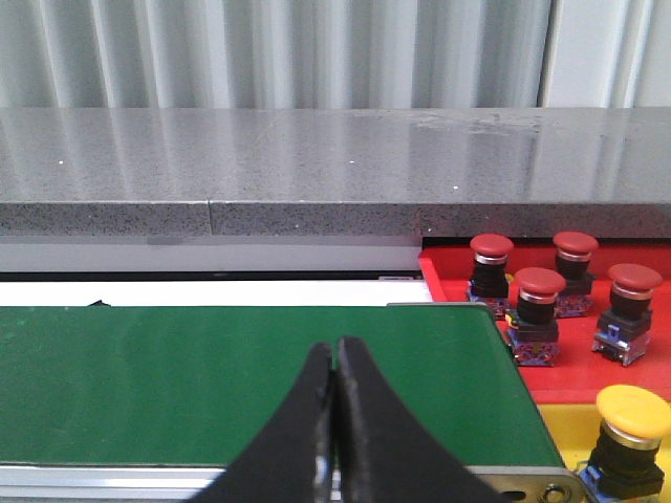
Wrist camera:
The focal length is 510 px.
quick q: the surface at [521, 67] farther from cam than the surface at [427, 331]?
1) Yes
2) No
1
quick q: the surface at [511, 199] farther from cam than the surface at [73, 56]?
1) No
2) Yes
1
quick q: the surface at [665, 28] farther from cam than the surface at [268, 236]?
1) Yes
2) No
1
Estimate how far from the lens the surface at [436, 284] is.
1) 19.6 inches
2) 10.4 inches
1
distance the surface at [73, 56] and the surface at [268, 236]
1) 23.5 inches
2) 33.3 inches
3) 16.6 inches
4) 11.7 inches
2
